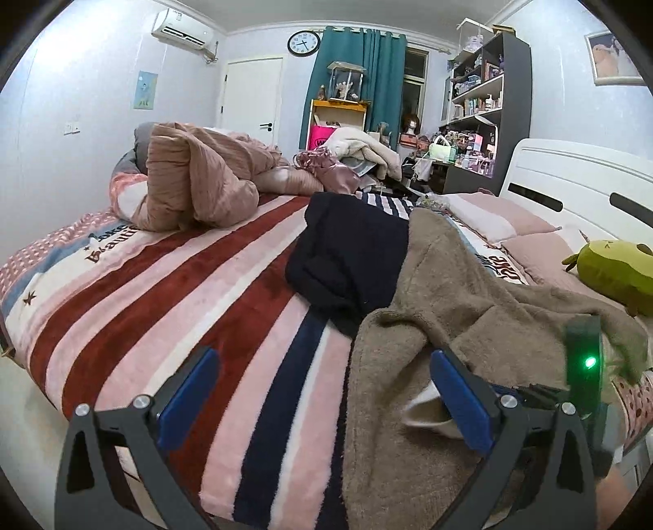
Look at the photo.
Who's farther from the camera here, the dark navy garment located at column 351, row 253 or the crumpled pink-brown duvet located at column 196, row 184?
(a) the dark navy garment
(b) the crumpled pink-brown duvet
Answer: (b) the crumpled pink-brown duvet
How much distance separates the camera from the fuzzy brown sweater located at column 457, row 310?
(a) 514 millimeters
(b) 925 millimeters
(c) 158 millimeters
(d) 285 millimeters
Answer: (d) 285 millimeters
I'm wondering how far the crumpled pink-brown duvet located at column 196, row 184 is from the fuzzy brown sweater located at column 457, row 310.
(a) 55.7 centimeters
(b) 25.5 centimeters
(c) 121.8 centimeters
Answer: (a) 55.7 centimeters
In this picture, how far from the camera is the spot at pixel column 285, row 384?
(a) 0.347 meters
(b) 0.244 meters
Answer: (b) 0.244 meters
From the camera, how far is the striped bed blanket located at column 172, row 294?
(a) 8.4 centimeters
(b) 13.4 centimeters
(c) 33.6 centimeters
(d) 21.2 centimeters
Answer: (c) 33.6 centimeters
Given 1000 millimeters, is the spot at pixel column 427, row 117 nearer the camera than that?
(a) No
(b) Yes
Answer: (a) No
